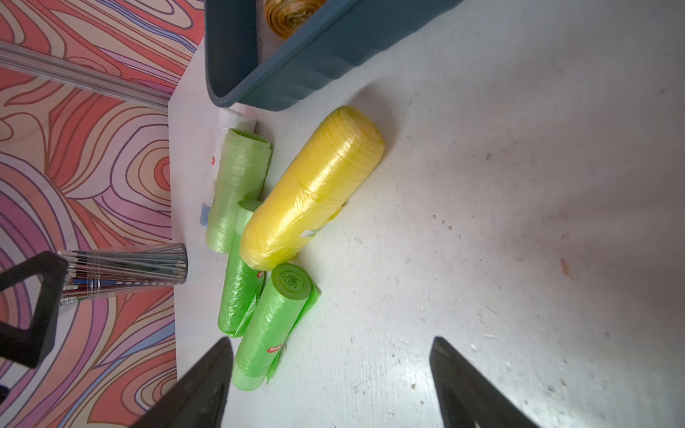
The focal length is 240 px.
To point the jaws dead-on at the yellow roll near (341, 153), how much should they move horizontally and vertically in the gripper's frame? right: 0.01 meters; up: 0.05 meters
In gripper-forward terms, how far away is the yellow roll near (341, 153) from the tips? roughly 0.10 meters
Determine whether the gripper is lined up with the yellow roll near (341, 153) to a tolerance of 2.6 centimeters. no
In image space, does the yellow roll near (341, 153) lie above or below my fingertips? above
